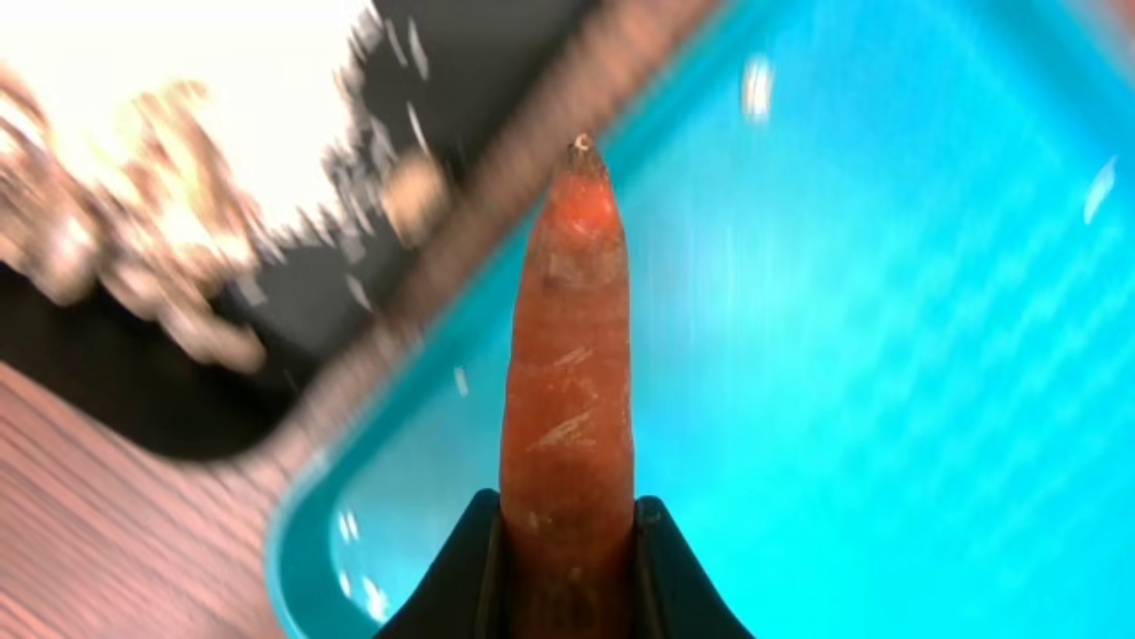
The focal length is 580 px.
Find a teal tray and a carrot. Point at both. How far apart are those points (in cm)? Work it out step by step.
Teal tray: pixel (880, 236), depth: about 18.4 cm
Carrot: pixel (564, 442), depth: about 8.0 cm
Offset across the image: about 11.0 cm
Depth offset = 18.4 - 8.0 = 10.4 cm
Straight-line distance = sqrt(offset across the image^2 + depth offset^2) = sqrt(11.0^2 + 10.4^2) = 15.1 cm
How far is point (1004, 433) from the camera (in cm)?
20.0
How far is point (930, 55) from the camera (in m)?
0.174
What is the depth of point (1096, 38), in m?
0.171
